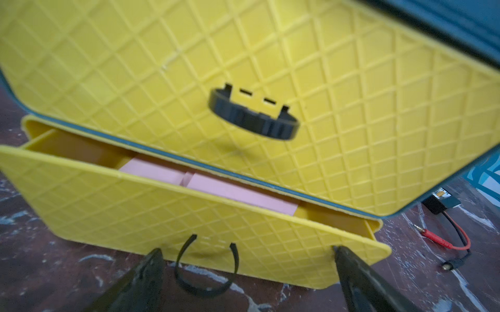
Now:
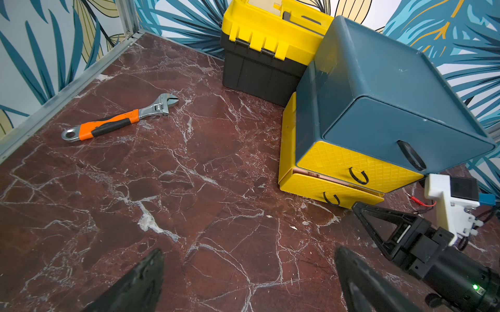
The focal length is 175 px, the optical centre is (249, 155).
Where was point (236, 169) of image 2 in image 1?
out of view
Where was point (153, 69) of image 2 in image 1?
out of view
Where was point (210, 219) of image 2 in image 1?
out of view
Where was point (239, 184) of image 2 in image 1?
out of view
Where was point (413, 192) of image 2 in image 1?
[424, 222]
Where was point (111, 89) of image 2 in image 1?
out of view
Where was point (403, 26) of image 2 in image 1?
out of view
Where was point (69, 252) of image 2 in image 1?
out of view
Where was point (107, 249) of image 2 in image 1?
out of view
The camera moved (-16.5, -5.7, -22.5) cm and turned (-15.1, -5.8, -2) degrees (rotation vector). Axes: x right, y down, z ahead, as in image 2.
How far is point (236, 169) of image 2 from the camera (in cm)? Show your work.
Match in image 1: out of view, so can't triangulate
Depth ≈ 35.7 cm
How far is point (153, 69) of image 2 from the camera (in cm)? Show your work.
Match in image 1: out of view, so can't triangulate
Depth ≈ 43.5 cm
